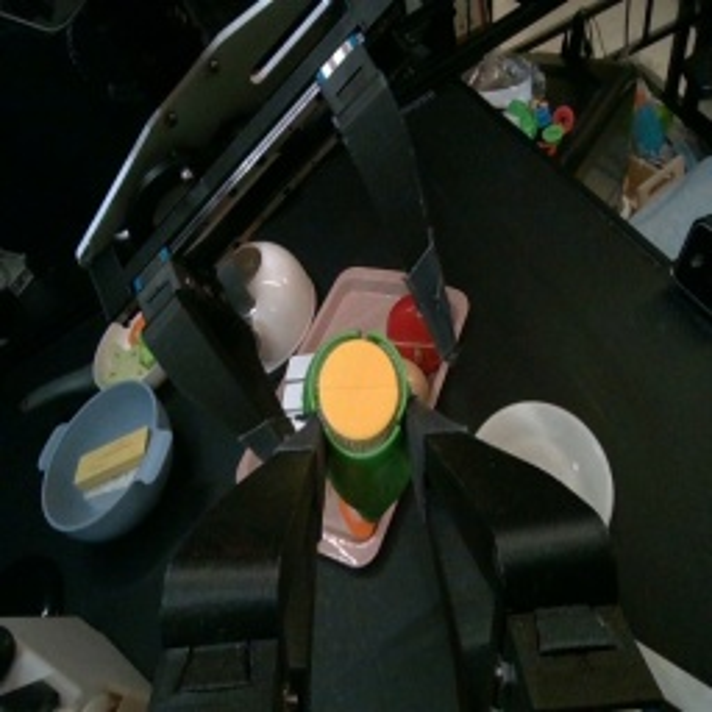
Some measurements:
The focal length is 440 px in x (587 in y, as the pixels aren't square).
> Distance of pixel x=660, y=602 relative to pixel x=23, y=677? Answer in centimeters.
37 cm
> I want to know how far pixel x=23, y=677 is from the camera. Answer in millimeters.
233 mm
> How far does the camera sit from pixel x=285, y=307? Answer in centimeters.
45 cm
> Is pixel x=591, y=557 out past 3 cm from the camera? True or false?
True
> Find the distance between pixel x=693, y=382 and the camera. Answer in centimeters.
32 cm
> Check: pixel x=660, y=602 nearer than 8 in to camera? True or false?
False
